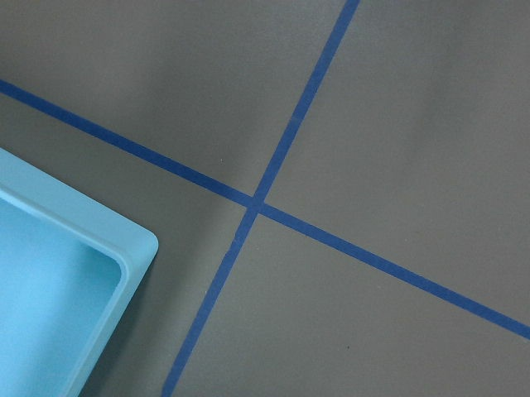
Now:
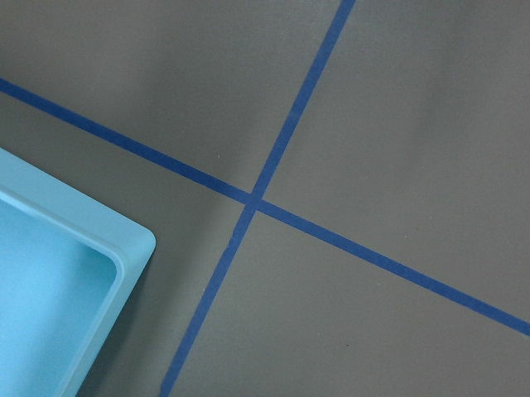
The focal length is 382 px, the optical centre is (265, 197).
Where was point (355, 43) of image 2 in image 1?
[356, 49]
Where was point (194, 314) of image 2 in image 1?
[195, 316]
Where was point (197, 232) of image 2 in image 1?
[199, 235]
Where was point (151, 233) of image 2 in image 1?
[154, 235]
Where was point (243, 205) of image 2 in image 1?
[245, 208]
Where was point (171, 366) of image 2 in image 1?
[172, 368]
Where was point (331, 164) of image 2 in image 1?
[332, 167]
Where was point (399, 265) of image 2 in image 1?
[399, 268]
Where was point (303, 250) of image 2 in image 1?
[304, 252]
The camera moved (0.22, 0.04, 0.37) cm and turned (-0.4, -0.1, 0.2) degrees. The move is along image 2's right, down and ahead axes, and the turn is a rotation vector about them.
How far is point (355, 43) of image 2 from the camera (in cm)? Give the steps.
Match in image 1: (356, 49)
Lens distortion: small
Without the rotation = (356, 49) rotated by (0.4, 0.1, -0.2) degrees = (356, 46)
Parallax in y = 46 − 43 = 3 px, too small to triangulate
Depth by eye ≈ 31.6 cm
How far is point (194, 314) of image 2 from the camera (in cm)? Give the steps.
Match in image 1: (195, 316)
Lens distortion: small
Without the rotation = (195, 316) rotated by (0.4, 0.1, -0.2) degrees = (196, 313)
Parallax in x = 196 − 194 = 2 px, too small to triangulate
Depth by eye ≈ 33.1 cm
